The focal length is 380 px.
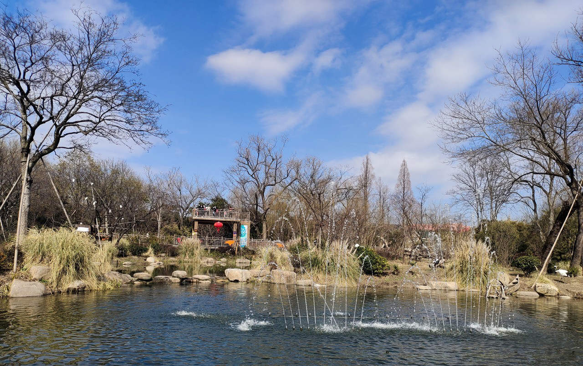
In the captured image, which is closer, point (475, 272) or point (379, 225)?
point (475, 272)

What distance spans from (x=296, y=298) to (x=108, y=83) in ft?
37.7

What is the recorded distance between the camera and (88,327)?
314 inches

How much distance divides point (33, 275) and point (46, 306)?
3.04 m

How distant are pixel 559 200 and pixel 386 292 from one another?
2672 centimetres

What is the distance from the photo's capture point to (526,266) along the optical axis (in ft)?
60.3

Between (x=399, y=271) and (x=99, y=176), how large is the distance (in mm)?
33920

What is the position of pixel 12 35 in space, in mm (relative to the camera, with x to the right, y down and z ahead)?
(-10310, -5462, 14117)

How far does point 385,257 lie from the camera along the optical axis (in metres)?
24.0

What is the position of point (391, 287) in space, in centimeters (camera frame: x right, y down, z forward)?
(451, 467, 1716)

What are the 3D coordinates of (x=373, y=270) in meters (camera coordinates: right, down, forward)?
(3.99, 4.25, 18.52)

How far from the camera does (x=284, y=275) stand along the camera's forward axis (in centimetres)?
1730

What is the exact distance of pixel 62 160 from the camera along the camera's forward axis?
4041cm

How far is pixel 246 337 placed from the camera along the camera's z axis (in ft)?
24.8

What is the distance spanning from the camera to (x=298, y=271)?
60.2 ft

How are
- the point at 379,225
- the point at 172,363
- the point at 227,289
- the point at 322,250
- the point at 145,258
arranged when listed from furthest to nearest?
1. the point at 379,225
2. the point at 145,258
3. the point at 322,250
4. the point at 227,289
5. the point at 172,363

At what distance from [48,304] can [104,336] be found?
4070 mm

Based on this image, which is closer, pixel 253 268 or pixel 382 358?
pixel 382 358

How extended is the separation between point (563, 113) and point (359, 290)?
13348mm

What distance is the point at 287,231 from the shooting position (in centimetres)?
3809

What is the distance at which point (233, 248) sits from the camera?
34125 millimetres

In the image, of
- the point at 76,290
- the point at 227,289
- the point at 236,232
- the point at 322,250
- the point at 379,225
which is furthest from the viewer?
the point at 236,232

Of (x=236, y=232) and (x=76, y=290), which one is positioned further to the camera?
(x=236, y=232)
